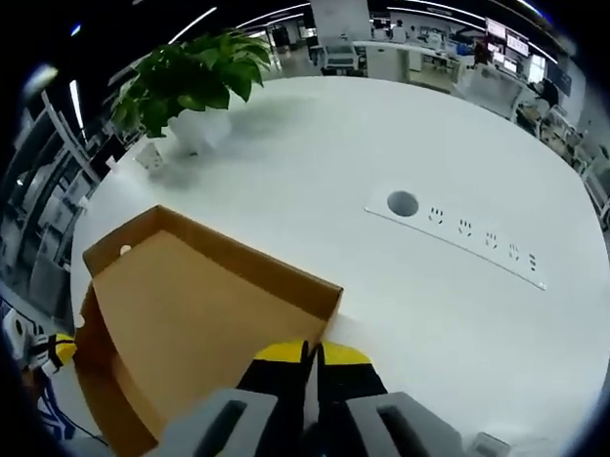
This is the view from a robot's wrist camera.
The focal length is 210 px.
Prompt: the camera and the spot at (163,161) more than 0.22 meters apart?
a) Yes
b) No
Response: a

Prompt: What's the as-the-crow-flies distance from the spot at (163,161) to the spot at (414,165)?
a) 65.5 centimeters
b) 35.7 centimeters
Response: a

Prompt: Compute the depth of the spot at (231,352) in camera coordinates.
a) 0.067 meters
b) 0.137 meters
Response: b

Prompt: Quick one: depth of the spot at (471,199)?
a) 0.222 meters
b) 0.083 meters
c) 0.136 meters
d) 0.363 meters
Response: a

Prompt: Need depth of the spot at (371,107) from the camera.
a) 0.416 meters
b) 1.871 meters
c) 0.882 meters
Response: a

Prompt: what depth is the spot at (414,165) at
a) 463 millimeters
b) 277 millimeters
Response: b

